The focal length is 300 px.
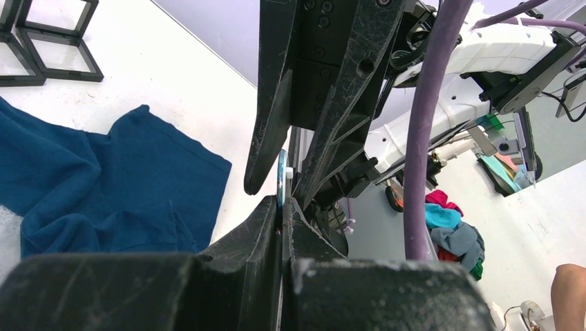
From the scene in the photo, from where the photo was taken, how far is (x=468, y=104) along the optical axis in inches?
17.31

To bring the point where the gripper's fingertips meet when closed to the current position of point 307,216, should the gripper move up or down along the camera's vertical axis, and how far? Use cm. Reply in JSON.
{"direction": "down", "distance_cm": 6.9}

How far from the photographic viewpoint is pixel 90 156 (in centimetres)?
30.0

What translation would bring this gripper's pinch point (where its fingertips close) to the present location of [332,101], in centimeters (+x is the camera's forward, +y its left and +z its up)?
(0.6, -2.6, 5.2)

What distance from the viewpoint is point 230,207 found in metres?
0.426

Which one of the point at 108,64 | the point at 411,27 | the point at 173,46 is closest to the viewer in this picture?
the point at 411,27

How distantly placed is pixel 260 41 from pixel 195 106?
369mm

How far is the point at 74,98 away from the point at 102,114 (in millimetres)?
32

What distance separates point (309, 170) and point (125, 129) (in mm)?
303

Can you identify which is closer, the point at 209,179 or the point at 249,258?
the point at 249,258

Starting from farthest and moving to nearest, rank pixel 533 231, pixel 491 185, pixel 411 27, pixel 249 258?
pixel 491 185 → pixel 533 231 → pixel 411 27 → pixel 249 258

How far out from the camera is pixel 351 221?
0.635m

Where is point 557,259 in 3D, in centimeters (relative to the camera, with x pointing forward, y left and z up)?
(193.8, -174.4, -59.5)

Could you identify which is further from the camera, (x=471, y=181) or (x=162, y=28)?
(x=471, y=181)

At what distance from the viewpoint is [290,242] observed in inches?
3.46

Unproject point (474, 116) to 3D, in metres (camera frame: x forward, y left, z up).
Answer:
(0.448, -0.276, 0.080)

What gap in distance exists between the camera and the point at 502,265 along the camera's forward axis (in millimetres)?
2047

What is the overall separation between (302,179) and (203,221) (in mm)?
255

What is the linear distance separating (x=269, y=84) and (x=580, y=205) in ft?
8.805

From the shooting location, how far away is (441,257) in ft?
3.497

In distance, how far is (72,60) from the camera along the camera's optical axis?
0.376 meters

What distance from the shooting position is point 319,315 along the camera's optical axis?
0.029 meters

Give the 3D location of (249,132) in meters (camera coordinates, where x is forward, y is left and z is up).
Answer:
(0.573, 0.079, 0.070)

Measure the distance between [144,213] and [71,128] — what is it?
0.398 ft

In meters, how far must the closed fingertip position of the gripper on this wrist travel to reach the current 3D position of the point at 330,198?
0.427

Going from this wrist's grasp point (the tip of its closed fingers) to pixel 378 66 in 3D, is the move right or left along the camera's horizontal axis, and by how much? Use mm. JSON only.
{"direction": "right", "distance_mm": 54}

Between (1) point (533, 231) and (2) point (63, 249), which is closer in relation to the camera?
(2) point (63, 249)
